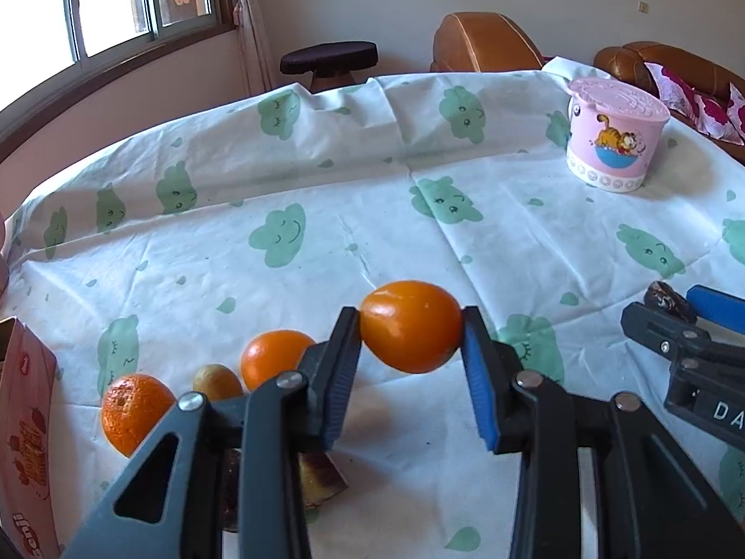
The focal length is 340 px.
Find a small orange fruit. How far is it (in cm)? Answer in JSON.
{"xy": [411, 322], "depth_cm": 10.8}
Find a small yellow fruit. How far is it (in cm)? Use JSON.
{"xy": [213, 379], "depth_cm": 12.6}
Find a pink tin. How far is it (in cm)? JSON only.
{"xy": [618, 122], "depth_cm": 22.8}
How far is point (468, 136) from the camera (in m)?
0.310
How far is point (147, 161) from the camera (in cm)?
25.5
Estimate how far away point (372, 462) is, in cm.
11.8
